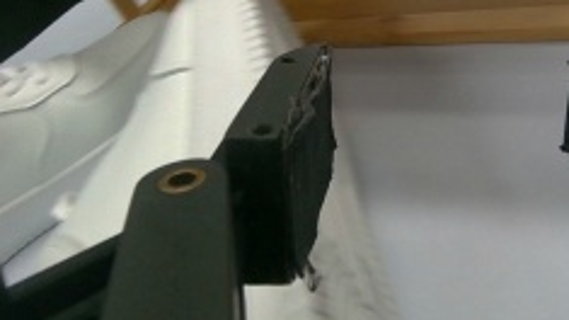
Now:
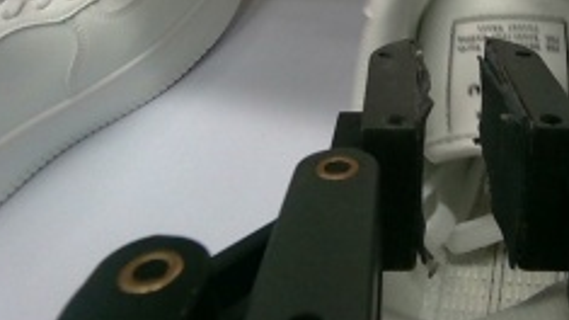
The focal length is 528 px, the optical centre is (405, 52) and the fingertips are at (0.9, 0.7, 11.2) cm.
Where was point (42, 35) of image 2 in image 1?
[11, 121]
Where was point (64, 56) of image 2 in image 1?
[33, 142]
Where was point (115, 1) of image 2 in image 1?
[87, 83]
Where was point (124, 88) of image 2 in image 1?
[97, 170]
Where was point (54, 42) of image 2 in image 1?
[23, 128]
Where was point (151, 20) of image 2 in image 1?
[124, 101]
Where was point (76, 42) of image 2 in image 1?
[46, 127]
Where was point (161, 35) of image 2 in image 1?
[134, 115]
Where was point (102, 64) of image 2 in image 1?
[74, 147]
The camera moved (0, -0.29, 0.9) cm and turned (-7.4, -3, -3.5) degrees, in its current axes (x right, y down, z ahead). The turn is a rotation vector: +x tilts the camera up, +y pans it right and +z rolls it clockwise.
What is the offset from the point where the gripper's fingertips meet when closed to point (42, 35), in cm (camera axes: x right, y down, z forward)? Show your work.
Match in image 1: (11, 121)
Lens distortion: small
Without the rotation = (11, 121) rotated by (7.4, 3, 3.5) degrees = (53, 29)
Disparity in x = 53 − 42 = 11 px
Pixels from centre = 53 − 405 = -352 px
Depth = (focal length × move right − pixels from centre × move ahead) / disparity = (528 × 0 − (-352) × 0.9) / 11 = (0 − (-316.8)) / 11 = 316.8 / 11 = 28.8 cm
Right of the camera ≈ -20.0 cm
Down from the camera ≈ -1.0 cm
Offset = (right, down, depth) − fingertips = (-20.0, -1.0, 28.8) − (0.9, 0.7, 11.2) = (-20.9, -1.7, 17.6) cm
Between the fingers? no
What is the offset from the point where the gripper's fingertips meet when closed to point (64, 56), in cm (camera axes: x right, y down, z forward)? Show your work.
Match in image 1: (33, 142)
Lens distortion: small
Without the rotation = (33, 142) rotated by (7.4, 3, 3.5) degrees = (74, 50)
Disparity in x = 74 − 64 = 10 px
Pixels from centre = 74 − 405 = -331 px
Depth = (focal length × move right − pixels from centre × move ahead) / disparity = (528 × 0 − (-331) × 0.9) / 10 = (0 − (-297.9)) / 10 = 297.9 / 10 = 29.8 cm
Right of the camera ≈ -19.5 cm
Down from the camera ≈ 0.2 cm
Offset = (right, down, depth) − fingertips = (-19.5, 0.2, 29.8) − (0.9, 0.7, 11.2) = (-20.4, -0.5, 18.6) cm
Between the fingers? no
